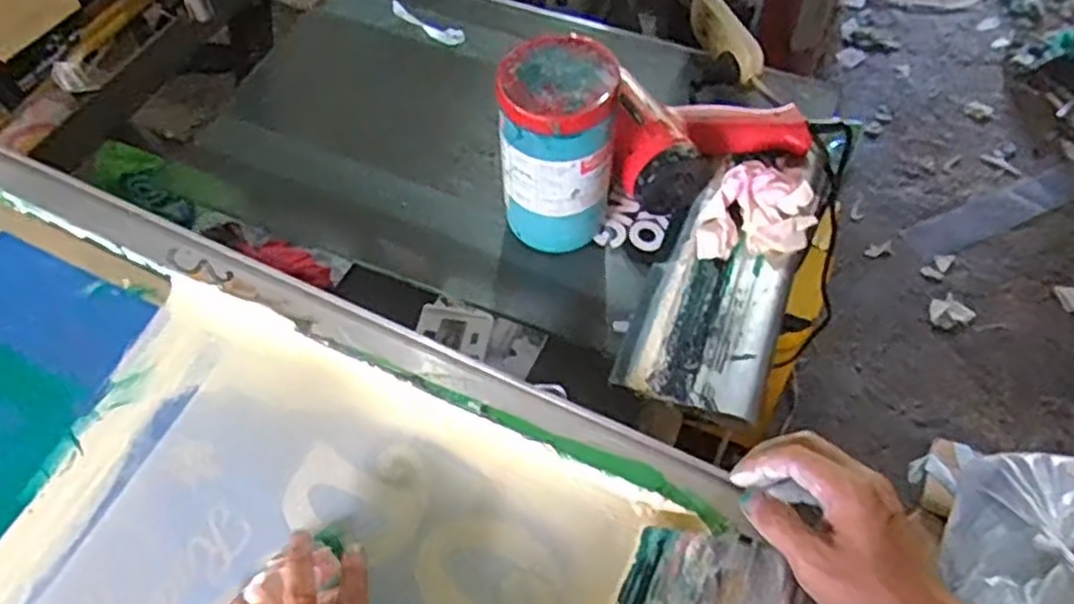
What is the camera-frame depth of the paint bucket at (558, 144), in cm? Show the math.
Edges: (557, 35), (557, 254)
Physical size parallel to the image plane ≈ 18.9 cm
Apparent size = 254 − 35 = 219 px
Focal length ≈ 750 px
Depth = focal length × physical size / apparent size = 750 × 18.9 / 219 = 64.7 cm
